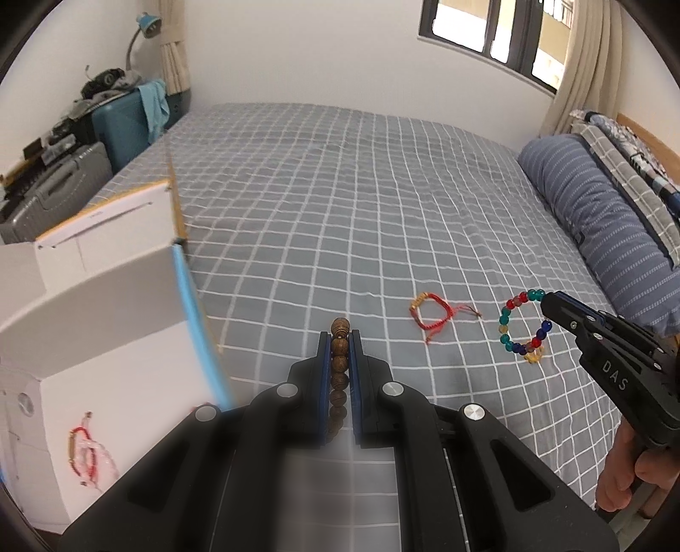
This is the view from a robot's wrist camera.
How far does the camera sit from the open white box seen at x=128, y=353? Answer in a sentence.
Its depth is about 241 millimeters.
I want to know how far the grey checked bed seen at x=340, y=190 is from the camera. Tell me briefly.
About 562 millimeters.
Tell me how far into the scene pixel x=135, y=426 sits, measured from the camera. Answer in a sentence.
It's roughly 188 millimeters from the lens.
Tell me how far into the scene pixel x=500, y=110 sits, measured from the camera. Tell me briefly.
806 millimeters or so.
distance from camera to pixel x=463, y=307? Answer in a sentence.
It's about 360 millimeters away.
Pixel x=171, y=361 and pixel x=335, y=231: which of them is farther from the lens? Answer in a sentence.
That would be pixel x=335, y=231.
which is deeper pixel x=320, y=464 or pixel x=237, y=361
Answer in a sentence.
Pixel x=237, y=361 sits farther back.
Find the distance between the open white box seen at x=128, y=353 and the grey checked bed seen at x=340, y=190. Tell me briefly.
Around 511 millimeters, point to point.
